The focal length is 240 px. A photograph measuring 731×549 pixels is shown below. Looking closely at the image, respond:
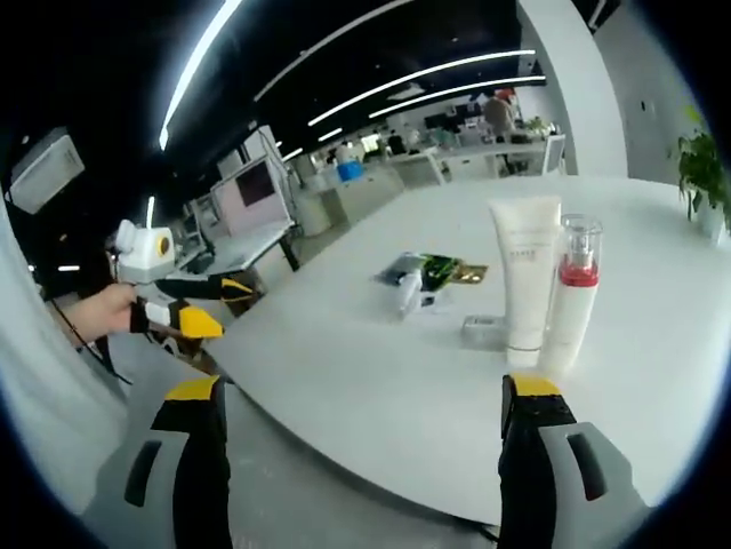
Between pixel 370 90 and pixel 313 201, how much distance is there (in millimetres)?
2704

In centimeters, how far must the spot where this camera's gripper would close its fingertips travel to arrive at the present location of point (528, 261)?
14.6

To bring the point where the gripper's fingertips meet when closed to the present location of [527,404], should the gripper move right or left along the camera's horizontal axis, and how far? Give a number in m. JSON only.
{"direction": "right", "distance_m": 0.050}

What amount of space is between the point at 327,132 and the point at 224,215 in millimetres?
4662

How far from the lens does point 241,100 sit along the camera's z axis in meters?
0.44

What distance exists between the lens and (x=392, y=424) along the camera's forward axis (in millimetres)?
225

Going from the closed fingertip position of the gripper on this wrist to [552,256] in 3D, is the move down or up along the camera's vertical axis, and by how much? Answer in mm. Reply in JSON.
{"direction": "up", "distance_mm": 70}

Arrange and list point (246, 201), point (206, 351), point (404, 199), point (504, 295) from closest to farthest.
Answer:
1. point (504, 295)
2. point (206, 351)
3. point (246, 201)
4. point (404, 199)

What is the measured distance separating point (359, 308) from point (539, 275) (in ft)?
1.08

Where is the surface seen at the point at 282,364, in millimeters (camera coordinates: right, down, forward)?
(-134, 151, 376)

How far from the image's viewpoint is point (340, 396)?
0.28m

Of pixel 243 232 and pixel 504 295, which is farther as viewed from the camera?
pixel 243 232

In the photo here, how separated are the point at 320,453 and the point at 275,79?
13.031ft

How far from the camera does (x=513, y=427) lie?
0.197 feet

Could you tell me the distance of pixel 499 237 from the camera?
0.17m

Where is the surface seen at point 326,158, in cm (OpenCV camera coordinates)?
(-77.1, -251.5, 474.8)

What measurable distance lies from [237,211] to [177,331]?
2.360ft

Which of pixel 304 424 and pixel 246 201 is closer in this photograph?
pixel 304 424

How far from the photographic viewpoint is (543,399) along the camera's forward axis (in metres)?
0.06

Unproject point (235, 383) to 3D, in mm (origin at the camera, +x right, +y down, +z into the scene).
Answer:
(-230, 197, 366)

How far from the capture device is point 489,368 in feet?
0.78

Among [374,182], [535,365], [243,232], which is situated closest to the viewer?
[535,365]

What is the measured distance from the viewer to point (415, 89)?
383.5cm

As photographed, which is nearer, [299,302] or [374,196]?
[299,302]

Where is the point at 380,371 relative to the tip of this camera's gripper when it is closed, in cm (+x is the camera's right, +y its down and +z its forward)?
(1.4, 7.1, 17.3)

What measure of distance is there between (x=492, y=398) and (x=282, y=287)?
603 millimetres

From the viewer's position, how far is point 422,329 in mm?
340
